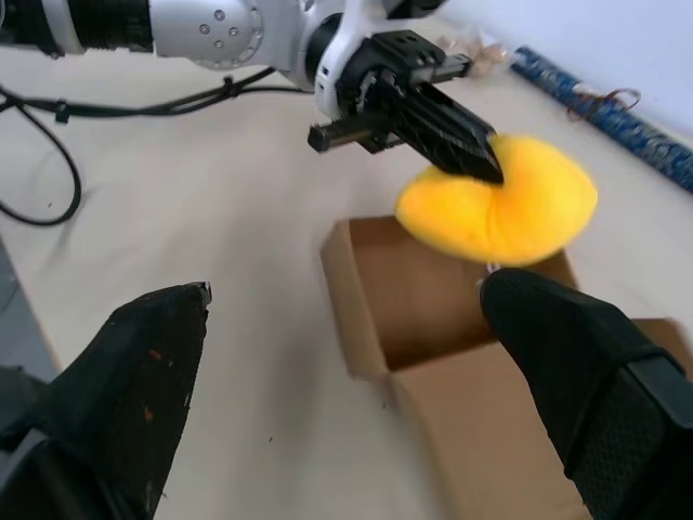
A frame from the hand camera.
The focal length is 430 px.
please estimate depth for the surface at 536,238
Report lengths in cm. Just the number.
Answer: 20
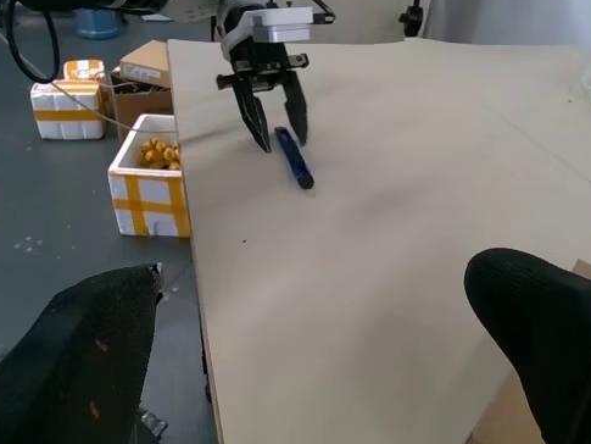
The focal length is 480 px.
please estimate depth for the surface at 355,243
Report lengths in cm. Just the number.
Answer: 37
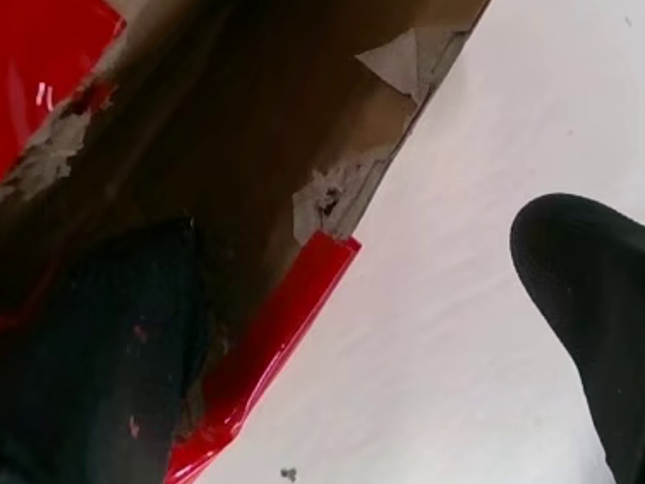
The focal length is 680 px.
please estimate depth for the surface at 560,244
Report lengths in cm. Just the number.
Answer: 9
